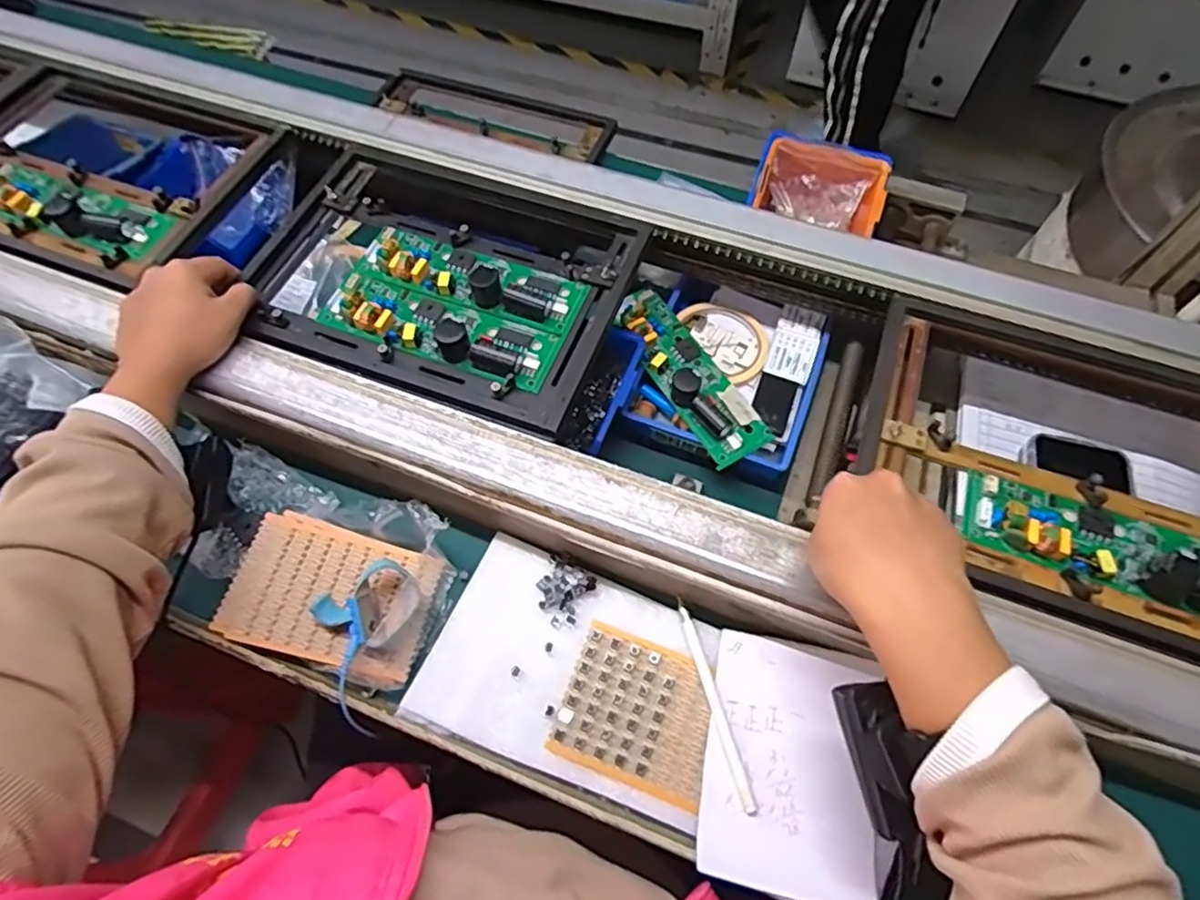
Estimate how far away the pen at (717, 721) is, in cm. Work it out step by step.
Edge pixels: (679, 602), (752, 815)
Real span parallel to the image plane ≈ 14.3 cm
Span in the image = √((752 − 679)² + (815 − 602)²) = 225 px
Focal length ≈ 640 px
Distance = focal length × real span ÷ span in the image = 640 × 14.3 ÷ 225 = 40.7 cm
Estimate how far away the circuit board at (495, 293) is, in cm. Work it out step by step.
Edge pixels: (367, 247), (577, 310)
Real span parallel to the image plane ≈ 17.6 cm
Span in the image = √((577 − 367)² + (310 − 247)²) = 219 px
Distance = focal length × real span ÷ span in the image = 640 × 17.6 ÷ 219 = 51.4 cm
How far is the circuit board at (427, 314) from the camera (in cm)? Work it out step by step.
Edge pixels: (334, 294), (551, 368)
Real span parallel to the image plane ≈ 17.5 cm
Span in the image = √((551 − 334)² + (368 − 294)²) = 229 px
Distance = focal length × real span ÷ span in the image = 640 × 17.5 ÷ 229 = 48.9 cm
